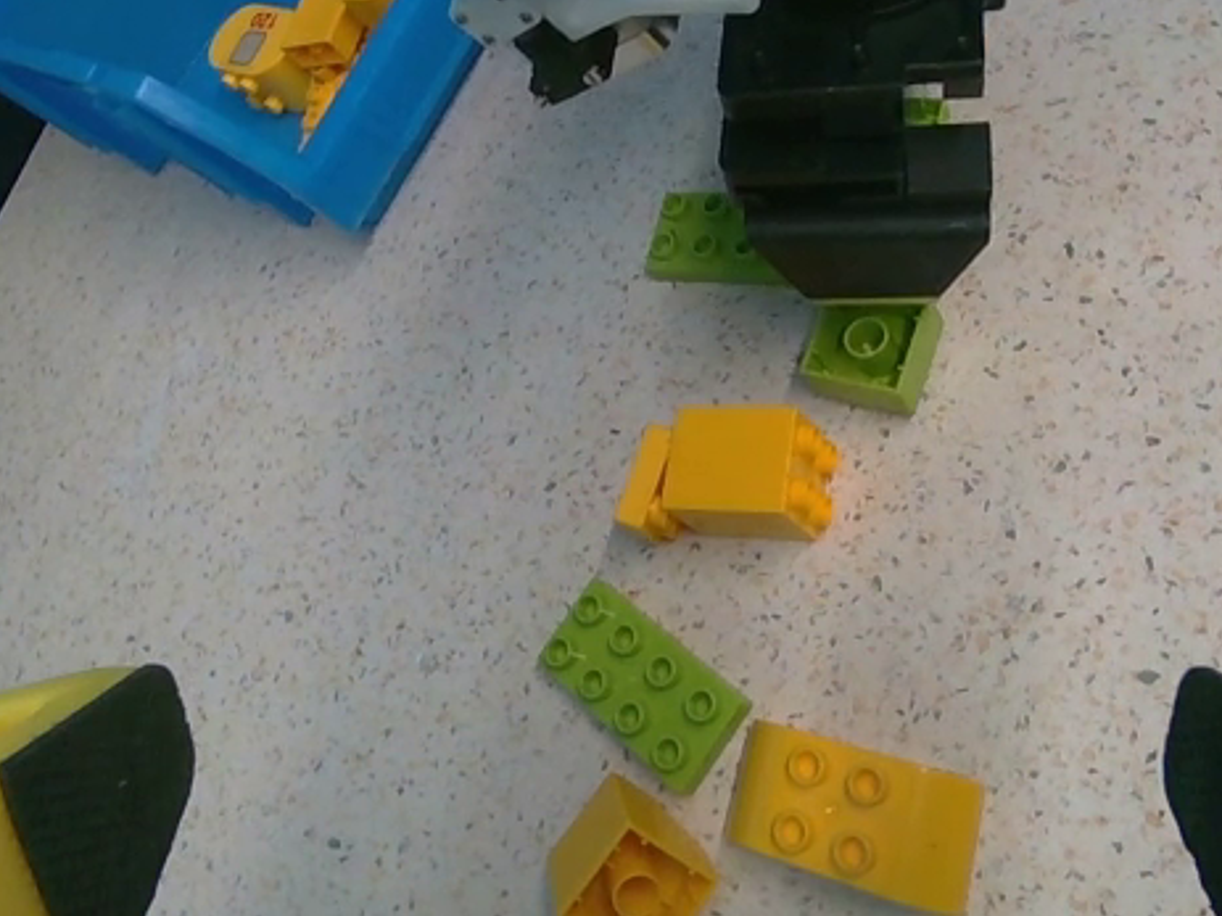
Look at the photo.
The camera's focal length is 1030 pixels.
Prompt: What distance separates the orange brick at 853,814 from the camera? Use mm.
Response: Looks like 253 mm.

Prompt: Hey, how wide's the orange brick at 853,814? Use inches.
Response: Just about 1.2 in.

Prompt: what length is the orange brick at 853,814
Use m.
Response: 0.062 m.

